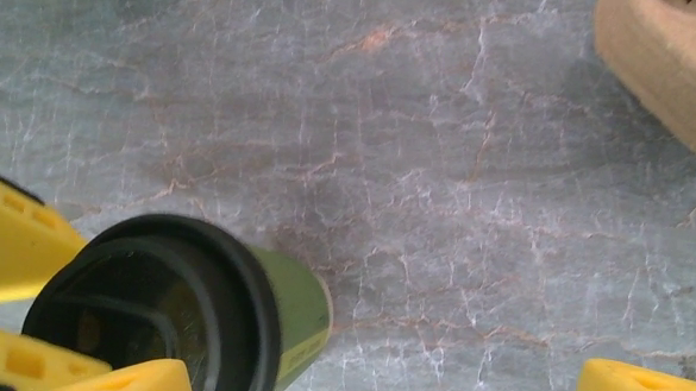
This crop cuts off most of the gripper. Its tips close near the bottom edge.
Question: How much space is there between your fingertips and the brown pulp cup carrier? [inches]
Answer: 6in

